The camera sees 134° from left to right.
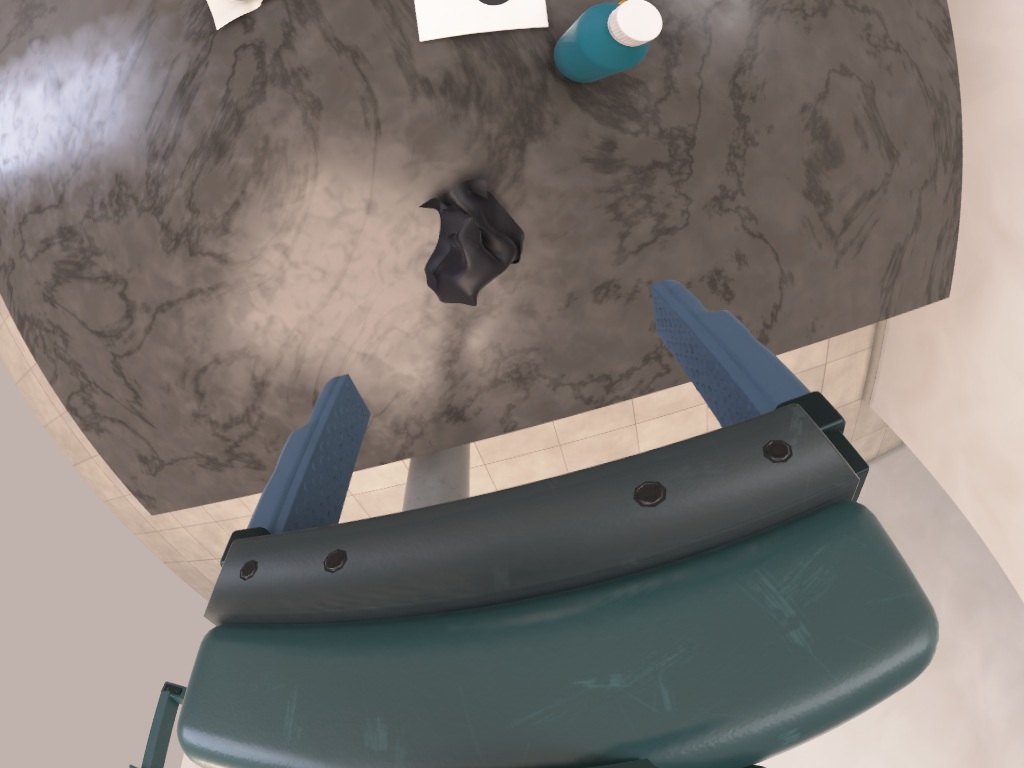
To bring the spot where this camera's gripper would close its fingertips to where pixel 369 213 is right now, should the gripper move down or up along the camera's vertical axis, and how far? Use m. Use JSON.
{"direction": "up", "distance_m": 0.175}

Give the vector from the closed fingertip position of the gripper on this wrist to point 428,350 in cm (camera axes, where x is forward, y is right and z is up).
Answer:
(38.3, -10.0, 3.0)

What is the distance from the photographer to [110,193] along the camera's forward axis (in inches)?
14.37

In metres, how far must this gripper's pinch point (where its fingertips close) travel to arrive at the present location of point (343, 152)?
0.38

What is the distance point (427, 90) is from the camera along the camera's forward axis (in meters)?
0.37

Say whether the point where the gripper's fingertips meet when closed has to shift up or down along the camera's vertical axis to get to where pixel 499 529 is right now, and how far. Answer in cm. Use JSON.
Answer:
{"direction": "down", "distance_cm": 3.2}

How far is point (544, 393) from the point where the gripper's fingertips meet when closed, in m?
0.43

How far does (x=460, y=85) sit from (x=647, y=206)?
9.55 inches

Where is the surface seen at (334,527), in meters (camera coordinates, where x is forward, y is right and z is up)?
(0.070, -0.031, -0.025)

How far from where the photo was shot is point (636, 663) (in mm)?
39

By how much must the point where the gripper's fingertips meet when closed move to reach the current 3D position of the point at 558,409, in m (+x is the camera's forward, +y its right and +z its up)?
(0.446, 0.068, -0.046)

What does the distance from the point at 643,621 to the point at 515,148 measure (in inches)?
17.99

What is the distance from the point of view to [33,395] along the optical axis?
4.361 ft

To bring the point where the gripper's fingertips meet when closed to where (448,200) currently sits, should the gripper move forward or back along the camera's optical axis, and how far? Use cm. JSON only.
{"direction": "forward", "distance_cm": 25.1}

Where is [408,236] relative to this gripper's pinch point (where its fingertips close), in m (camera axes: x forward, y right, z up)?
(0.303, -0.110, 0.151)

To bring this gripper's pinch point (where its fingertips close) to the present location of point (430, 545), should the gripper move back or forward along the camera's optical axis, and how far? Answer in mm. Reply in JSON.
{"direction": "back", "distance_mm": 90}

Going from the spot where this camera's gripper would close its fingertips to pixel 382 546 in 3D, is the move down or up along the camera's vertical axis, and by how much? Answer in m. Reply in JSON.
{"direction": "down", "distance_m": 0.037}

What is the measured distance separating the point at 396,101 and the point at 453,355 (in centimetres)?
30.8

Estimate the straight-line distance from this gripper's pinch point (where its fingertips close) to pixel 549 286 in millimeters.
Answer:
365

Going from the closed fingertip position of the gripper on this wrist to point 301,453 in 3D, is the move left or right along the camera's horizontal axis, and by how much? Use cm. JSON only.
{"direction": "left", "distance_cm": 5.7}
